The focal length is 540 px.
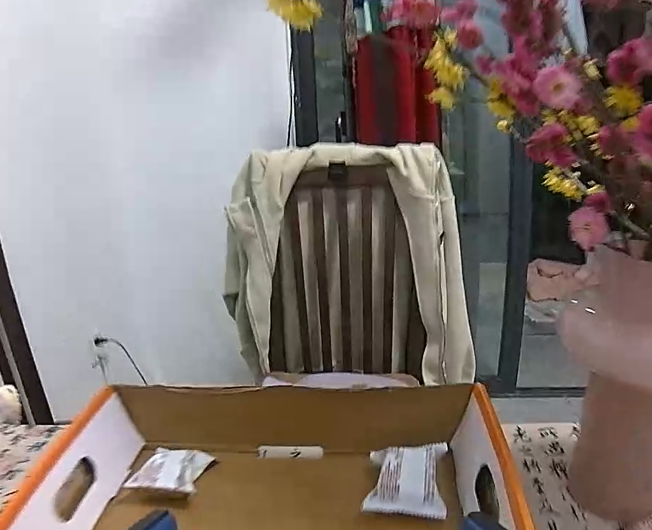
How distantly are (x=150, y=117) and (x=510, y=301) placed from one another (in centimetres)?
138.9

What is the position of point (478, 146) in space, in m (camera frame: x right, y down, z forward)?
(0.577, -0.477, 1.989)

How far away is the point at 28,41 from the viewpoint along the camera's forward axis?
3.796ft

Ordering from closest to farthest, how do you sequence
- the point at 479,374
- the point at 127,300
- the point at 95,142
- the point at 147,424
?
the point at 147,424
the point at 95,142
the point at 127,300
the point at 479,374

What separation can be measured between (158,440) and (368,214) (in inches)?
32.29

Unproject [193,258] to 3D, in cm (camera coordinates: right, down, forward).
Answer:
(-44.3, -3.0, 176.9)

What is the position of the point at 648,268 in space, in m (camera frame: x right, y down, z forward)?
(0.207, -0.008, 0.303)

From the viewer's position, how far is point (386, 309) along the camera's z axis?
120.5 cm

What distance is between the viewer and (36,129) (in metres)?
1.217

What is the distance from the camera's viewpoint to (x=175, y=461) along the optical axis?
40.5 cm

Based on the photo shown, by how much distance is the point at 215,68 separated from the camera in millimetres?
1650

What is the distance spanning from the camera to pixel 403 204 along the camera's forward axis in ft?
3.760

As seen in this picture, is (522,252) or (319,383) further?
(522,252)

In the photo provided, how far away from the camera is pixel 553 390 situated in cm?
199.2

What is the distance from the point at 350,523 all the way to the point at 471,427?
12.3cm

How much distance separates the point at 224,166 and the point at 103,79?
1.695 feet

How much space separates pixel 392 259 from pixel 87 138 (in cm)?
99.6

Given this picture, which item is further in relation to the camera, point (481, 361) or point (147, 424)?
point (481, 361)

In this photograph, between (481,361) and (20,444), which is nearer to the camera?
(20,444)

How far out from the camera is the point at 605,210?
314 mm

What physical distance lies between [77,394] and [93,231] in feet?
1.617

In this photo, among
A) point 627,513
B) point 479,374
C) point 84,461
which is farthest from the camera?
point 479,374

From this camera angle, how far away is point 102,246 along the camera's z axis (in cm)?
157.3
